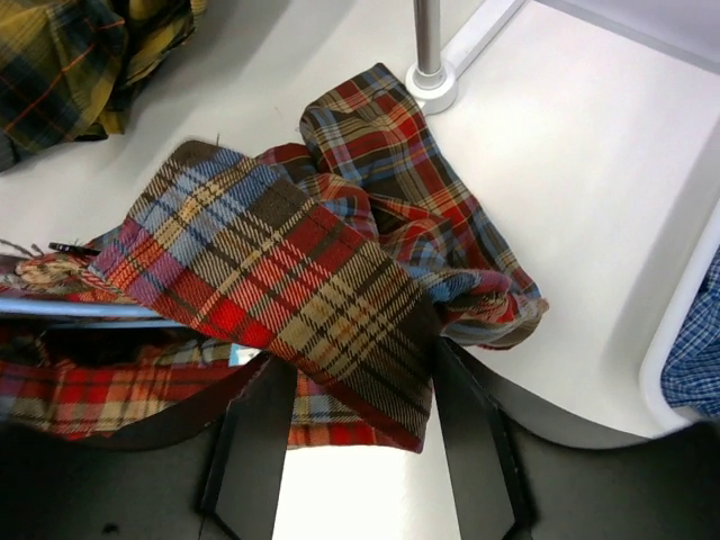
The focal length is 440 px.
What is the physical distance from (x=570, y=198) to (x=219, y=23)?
0.488 meters

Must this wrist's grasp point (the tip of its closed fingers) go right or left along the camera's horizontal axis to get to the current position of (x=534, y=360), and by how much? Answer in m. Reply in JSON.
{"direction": "right", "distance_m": 0.043}

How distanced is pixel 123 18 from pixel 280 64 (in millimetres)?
173

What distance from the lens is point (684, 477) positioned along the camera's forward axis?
0.183 feet

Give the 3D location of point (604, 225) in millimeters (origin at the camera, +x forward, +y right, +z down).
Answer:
(455, 250, -51)

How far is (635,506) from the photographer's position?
6.6 cm

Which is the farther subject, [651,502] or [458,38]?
[458,38]

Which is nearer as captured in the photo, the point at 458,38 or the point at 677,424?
the point at 677,424

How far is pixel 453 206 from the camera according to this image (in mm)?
474

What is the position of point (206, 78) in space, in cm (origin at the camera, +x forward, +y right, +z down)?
(55.1, -19.9, -24.8)

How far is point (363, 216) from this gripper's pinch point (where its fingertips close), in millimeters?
234

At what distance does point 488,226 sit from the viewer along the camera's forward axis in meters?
0.429

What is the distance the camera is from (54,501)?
62 millimetres

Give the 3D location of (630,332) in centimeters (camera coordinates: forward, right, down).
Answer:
(42.8, 26.1, 5.6)

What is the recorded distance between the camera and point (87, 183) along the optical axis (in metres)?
0.536

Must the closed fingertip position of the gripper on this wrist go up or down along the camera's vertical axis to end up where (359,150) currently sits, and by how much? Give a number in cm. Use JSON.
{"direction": "up", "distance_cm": 15.2}

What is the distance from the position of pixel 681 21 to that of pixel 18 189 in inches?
31.58

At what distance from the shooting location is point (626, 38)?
1.642 feet

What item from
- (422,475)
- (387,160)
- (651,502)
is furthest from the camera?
(387,160)

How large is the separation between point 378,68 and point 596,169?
10.59 inches

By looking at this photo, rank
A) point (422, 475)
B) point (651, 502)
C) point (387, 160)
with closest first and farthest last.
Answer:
point (651, 502), point (422, 475), point (387, 160)

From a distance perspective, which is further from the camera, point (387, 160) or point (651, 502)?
point (387, 160)

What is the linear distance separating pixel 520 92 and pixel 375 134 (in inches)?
7.07

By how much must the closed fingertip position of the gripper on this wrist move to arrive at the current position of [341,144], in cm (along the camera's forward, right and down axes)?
(31.7, -2.3, -15.7)

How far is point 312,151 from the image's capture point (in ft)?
1.601

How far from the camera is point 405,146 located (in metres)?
0.480

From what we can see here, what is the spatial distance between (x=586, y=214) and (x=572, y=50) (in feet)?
0.663
